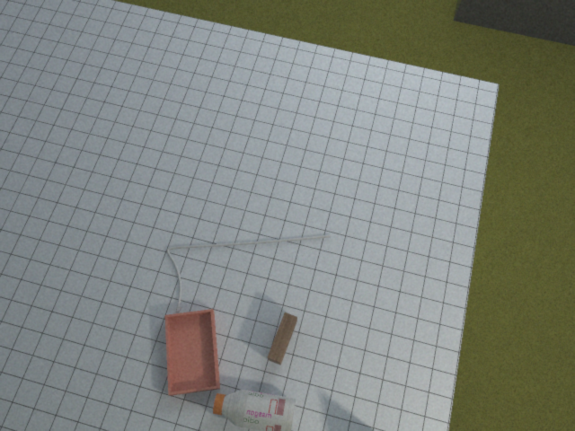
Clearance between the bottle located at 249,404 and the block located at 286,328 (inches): 2
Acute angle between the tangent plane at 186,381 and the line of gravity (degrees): 90
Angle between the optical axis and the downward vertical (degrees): 22
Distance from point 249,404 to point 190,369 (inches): 5
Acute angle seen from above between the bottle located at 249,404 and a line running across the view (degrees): 9
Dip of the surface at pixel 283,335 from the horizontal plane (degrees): 1
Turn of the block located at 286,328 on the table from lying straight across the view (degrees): 69
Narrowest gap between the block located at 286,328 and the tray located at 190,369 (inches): 3
